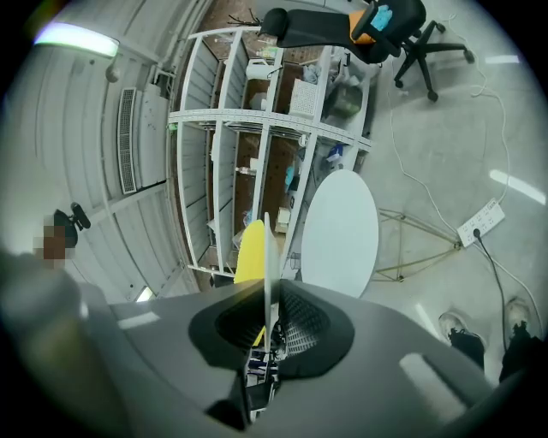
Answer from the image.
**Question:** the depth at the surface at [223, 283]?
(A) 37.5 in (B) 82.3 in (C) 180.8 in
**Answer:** B

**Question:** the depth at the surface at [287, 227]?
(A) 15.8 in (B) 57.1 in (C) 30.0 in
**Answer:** B

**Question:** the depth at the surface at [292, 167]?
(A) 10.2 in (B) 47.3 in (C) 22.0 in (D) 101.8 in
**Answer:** B

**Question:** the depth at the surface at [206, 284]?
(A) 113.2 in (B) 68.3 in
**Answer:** A

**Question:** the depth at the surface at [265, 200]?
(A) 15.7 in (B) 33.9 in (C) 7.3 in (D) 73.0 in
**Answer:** D

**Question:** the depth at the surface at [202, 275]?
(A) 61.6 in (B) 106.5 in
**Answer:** B

